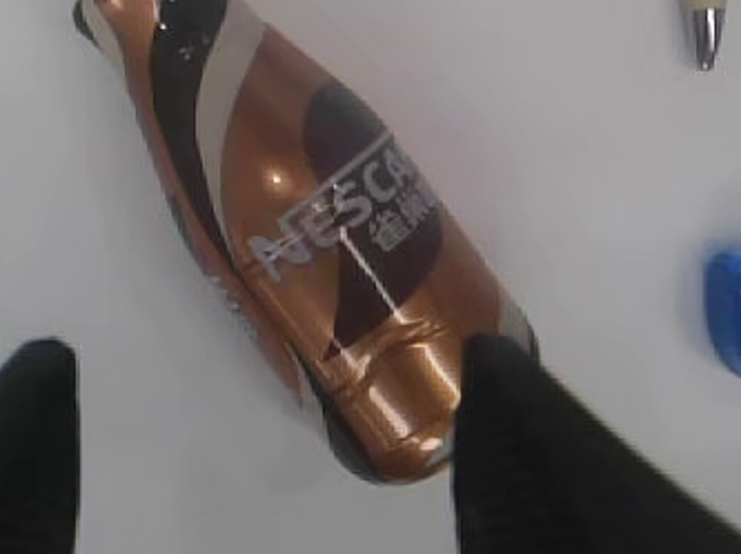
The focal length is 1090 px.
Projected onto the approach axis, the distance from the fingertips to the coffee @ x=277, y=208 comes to 120 mm.
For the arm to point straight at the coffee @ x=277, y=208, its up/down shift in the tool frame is 31 mm down.
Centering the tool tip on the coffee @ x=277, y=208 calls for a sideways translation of 4 mm to the right.
